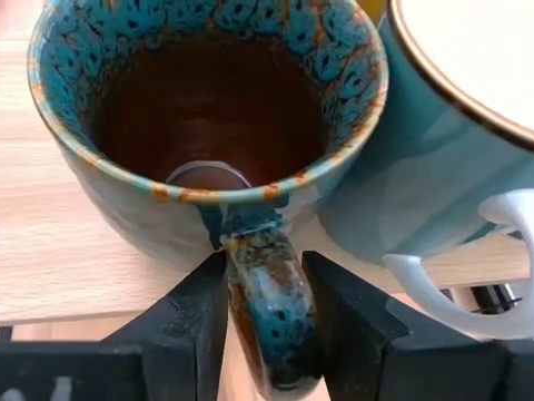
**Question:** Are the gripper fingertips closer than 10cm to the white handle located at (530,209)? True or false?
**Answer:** true

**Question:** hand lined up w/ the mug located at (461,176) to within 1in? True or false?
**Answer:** false

